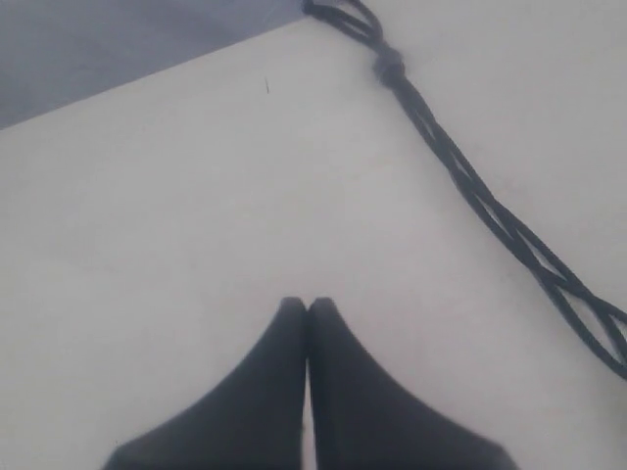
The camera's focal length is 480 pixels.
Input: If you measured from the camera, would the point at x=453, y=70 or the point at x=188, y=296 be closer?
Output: The point at x=188, y=296.
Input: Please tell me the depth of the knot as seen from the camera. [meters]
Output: About 0.453 m.
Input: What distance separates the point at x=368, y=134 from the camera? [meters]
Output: About 0.438 m.
